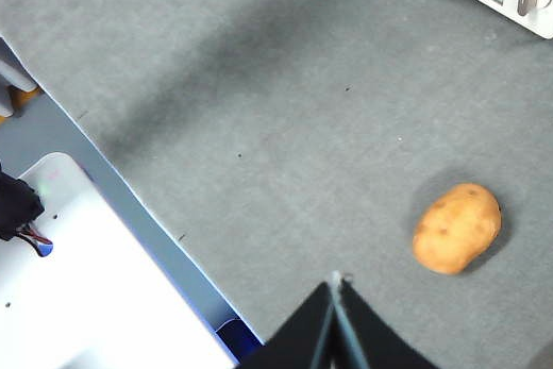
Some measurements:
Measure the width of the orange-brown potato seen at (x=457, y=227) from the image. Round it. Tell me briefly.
The orange-brown potato seen at (x=457, y=227): about 6 cm.
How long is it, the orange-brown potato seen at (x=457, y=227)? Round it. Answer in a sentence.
I'd guess 9 cm.
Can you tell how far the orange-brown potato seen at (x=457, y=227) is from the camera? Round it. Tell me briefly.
42 cm from the camera.
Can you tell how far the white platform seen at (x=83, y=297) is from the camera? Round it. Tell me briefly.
51 cm from the camera.
